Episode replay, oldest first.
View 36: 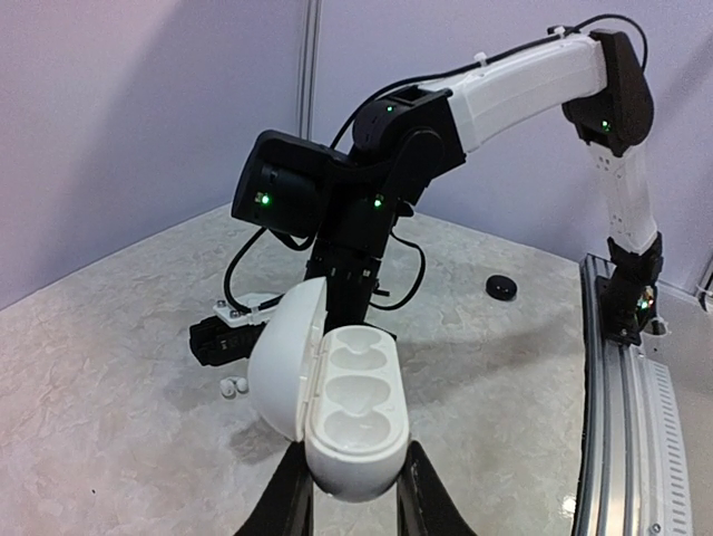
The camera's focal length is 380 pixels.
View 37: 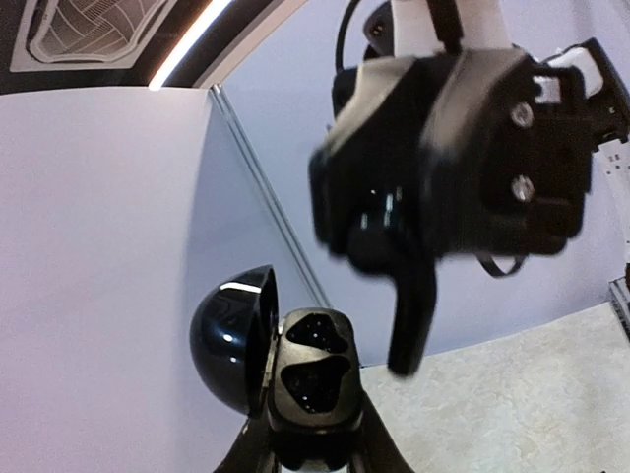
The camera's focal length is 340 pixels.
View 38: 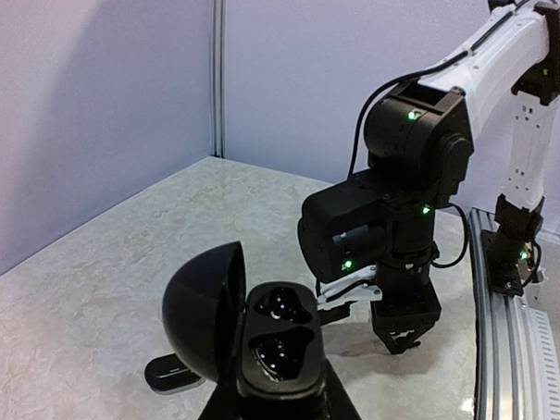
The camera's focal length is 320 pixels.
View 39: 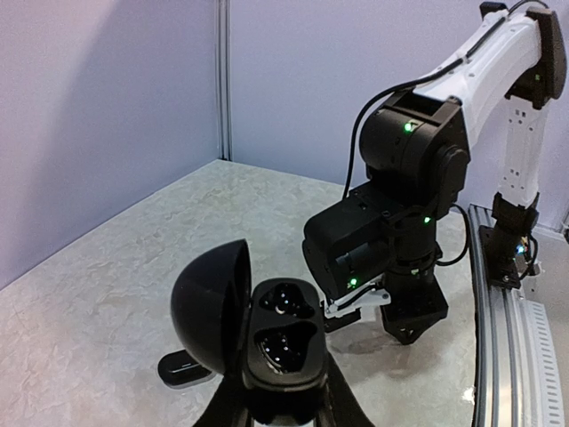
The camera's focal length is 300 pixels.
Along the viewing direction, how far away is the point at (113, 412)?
24.1 centimetres, roughly.
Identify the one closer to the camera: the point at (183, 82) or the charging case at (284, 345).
Going with the charging case at (284, 345).
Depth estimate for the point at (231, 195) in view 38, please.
67.6 centimetres from the camera.
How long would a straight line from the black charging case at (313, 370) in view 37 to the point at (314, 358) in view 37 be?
0.4 centimetres or so.
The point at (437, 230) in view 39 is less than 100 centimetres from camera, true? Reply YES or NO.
YES
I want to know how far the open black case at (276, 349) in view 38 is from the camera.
That's 7.0 centimetres.
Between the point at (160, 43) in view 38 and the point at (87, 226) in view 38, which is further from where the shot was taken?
the point at (160, 43) in view 38
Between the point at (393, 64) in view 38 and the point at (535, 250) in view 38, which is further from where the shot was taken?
The more distant is the point at (393, 64) in view 38.
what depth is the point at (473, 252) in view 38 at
52.7 centimetres or so.
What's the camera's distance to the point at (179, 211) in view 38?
The depth is 61.1 centimetres.
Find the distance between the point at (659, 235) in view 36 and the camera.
Its depth is about 42.3 centimetres.
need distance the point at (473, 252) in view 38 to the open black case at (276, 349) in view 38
It comes to 59.2 centimetres.
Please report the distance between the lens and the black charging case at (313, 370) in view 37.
Roughly 7.4 centimetres.
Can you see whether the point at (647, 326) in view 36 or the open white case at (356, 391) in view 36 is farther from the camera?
Looks like the point at (647, 326) in view 36.
